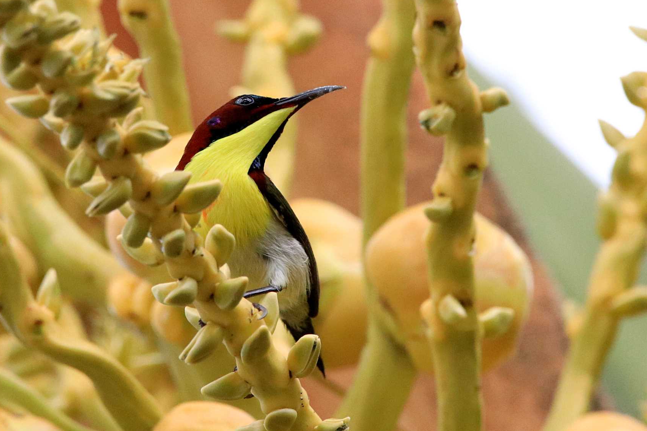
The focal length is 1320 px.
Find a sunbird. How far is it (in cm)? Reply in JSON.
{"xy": [258, 202], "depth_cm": 27.4}
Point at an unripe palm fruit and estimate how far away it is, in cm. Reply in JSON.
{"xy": [337, 279], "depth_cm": 37.2}
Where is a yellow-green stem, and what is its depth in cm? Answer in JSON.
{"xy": [382, 192], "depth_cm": 36.9}
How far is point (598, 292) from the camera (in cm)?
39.6
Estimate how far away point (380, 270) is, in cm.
34.5
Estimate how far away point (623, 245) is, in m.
0.395
